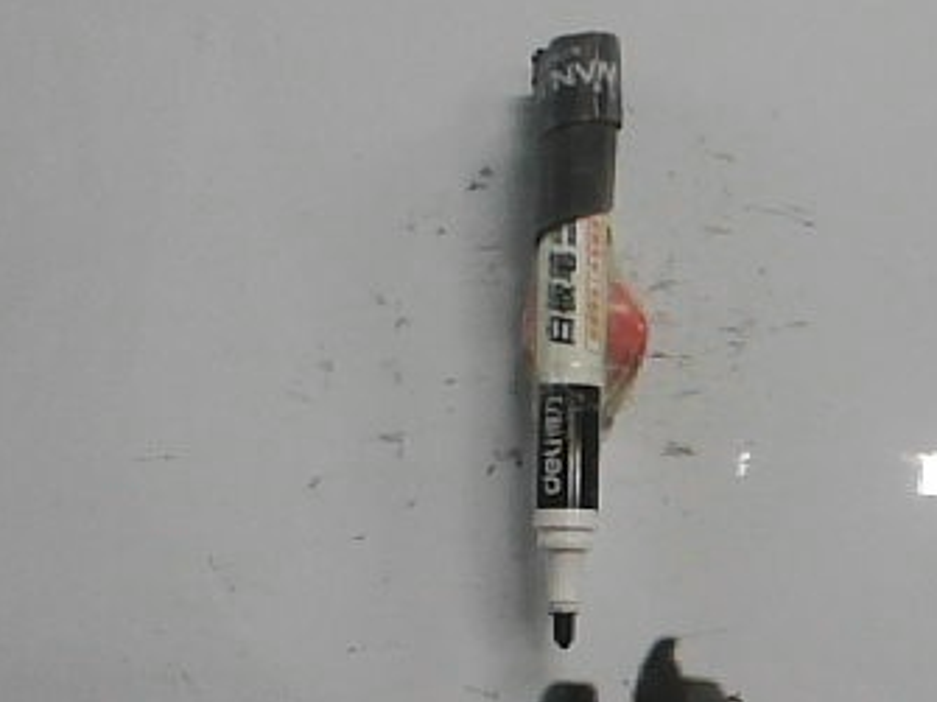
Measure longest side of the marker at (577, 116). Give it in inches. 5 in.
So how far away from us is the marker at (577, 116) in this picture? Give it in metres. 0.30 m.
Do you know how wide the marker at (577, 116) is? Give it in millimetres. 16 mm.
